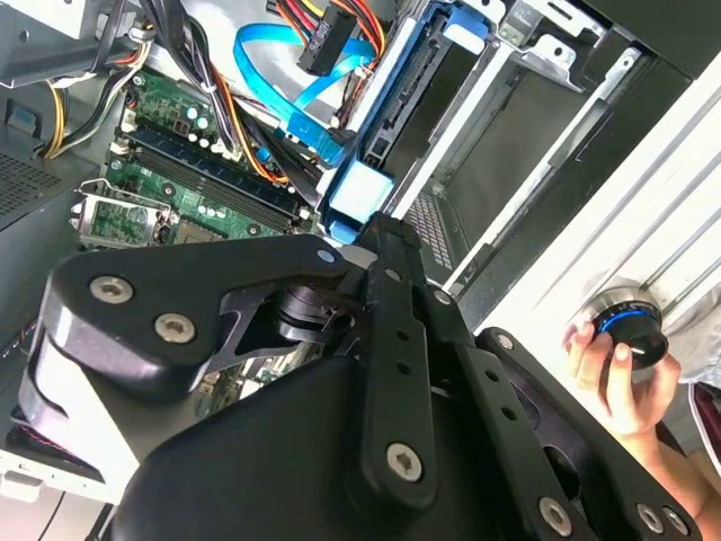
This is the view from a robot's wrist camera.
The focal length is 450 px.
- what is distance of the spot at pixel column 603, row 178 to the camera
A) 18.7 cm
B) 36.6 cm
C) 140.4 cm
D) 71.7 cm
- A
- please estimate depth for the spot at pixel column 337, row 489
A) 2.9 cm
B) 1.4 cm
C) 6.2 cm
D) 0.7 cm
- C
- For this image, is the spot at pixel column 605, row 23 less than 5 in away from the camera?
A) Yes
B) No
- B
